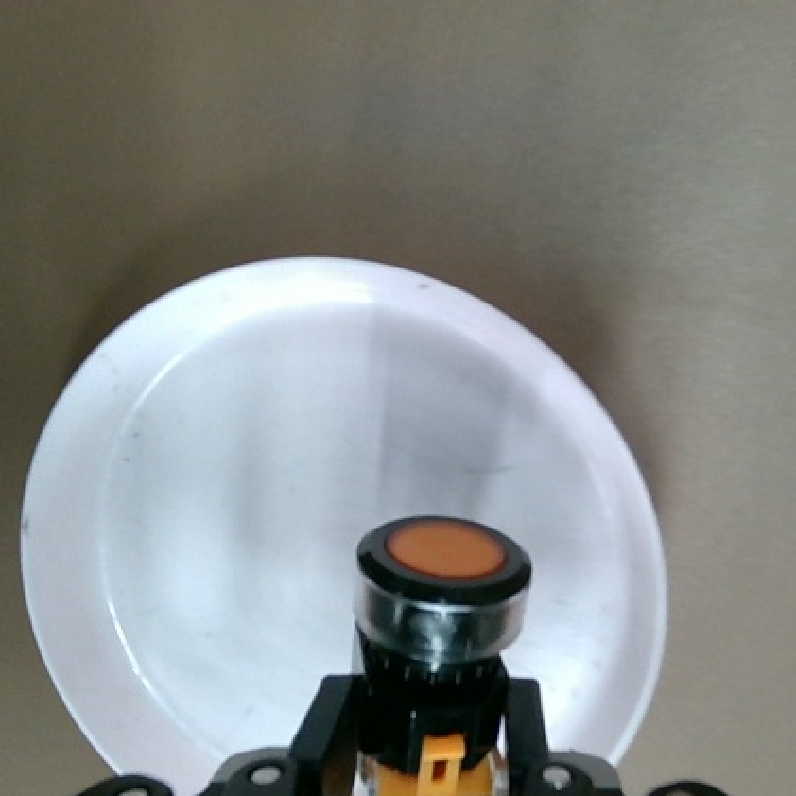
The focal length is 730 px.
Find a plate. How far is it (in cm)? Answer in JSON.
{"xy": [286, 405], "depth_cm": 21.2}
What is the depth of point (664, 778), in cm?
22.7
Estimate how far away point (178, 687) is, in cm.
23.5
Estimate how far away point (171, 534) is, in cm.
22.4
